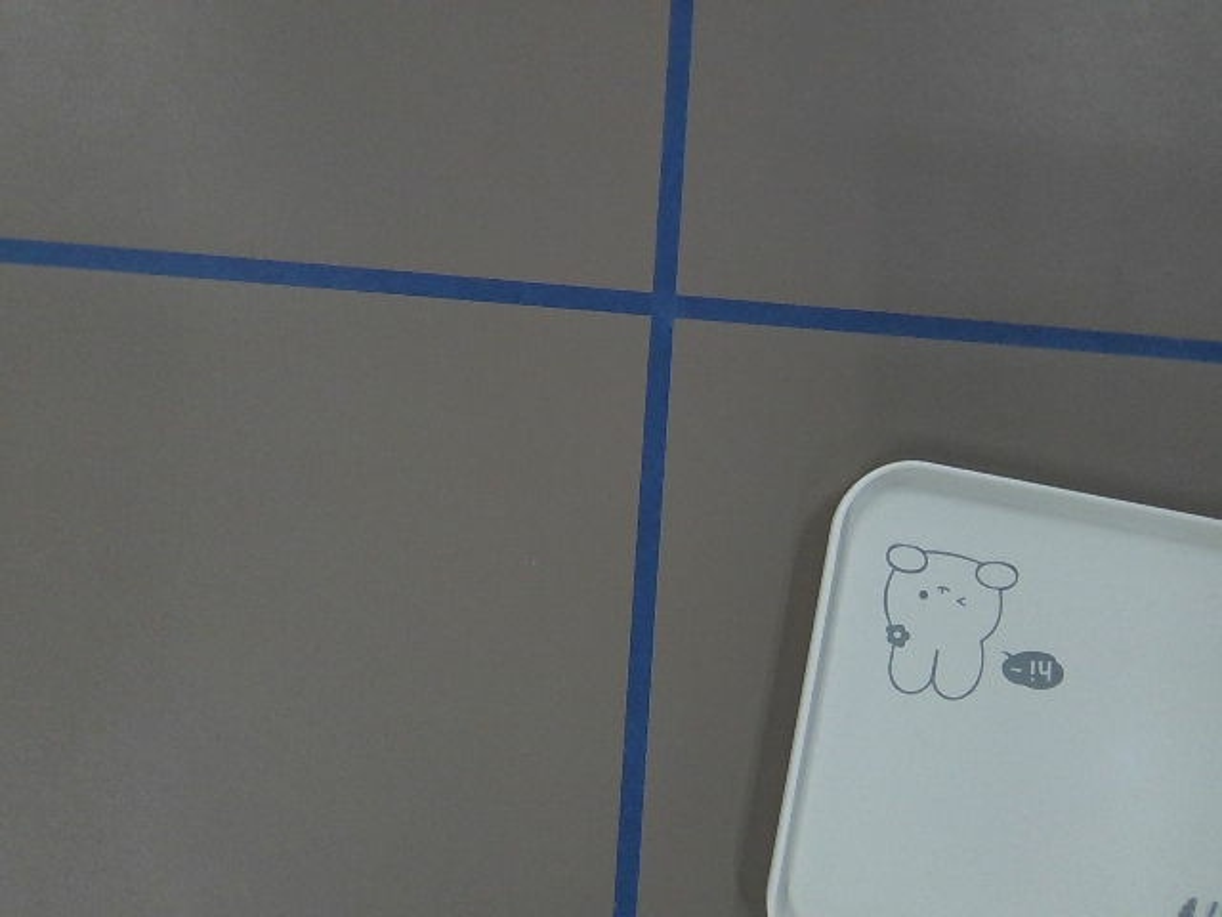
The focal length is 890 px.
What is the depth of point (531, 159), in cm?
37.5
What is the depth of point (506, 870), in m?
0.37
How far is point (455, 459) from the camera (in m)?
0.37
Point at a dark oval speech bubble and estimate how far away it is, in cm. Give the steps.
Location: (1033, 669)
Edges: (1003, 670), (1062, 670)
Apparent size = 1062 − 1003 = 59 px
Actual size ≈ 2.7 cm
Distance from the camera = focal length × actual size / apparent size = 890 × 2.7 / 59 = 40.7 cm
